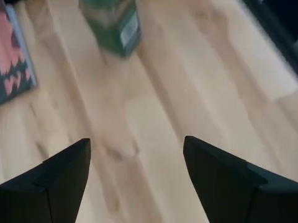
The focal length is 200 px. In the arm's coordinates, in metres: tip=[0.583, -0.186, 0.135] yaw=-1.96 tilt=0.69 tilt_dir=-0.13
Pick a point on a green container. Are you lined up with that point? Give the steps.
Green container: pixel (113, 25)
Going straight down, the gripper lands at: (152, 163)
Error right in the picture ~ -0.027 m
Error up in the picture ~ 0.127 m
Picture right, in the arm's axes = (cos(yaw), sin(yaw)) = (cos(-1.96), sin(-1.96)) = (-0.379, -0.925)
Picture up, in the arm's axes = (-sin(yaw), cos(yaw)) = (0.925, -0.379)
Move = error right * picture right + error up * picture up = -0.027 * (-0.379, -0.925) + 0.127 * (0.925, -0.379) = (0.128, -0.023) m
Target = tip + move = (0.583, -0.186) + (0.128, -0.023) = (0.711, -0.209) m
Distance to move = sqrt(0.128**2 + (-0.023)**2) = 0.130 m
Lined up (within 0.02 m)? 0.130 >= 0.02, so no
